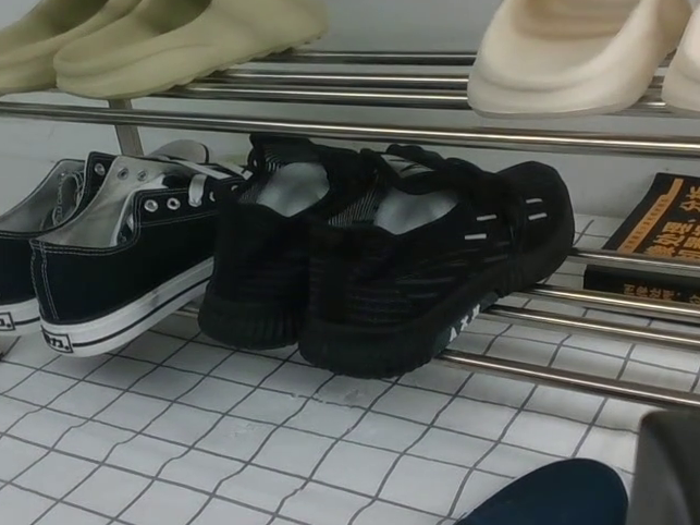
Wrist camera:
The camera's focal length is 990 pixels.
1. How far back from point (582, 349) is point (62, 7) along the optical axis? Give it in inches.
Approx. 5.4 inches
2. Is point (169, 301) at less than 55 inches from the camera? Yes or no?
Yes
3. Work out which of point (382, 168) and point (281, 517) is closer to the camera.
Point (281, 517)
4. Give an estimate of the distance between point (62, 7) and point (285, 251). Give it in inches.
Approx. 13.3 inches
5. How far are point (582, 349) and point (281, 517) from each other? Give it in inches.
Approx. 9.0 inches
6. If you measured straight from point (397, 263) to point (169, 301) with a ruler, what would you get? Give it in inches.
Approx. 5.7 inches
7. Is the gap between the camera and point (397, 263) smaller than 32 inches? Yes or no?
Yes
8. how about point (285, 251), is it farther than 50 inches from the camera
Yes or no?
No
